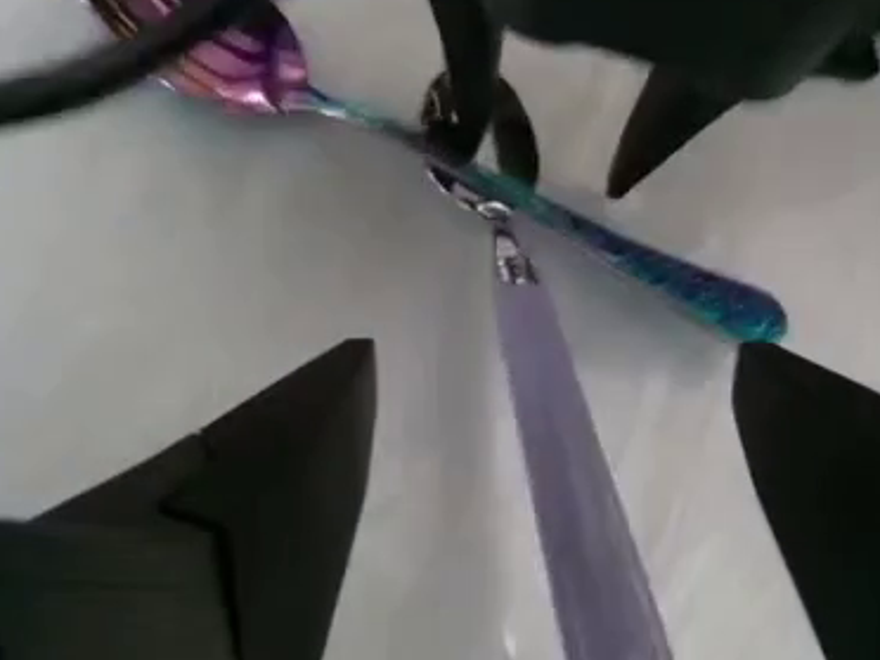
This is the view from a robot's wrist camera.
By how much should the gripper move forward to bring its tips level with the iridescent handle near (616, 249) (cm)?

around 10 centimeters

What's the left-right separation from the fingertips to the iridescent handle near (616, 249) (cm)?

2 centimeters to the right

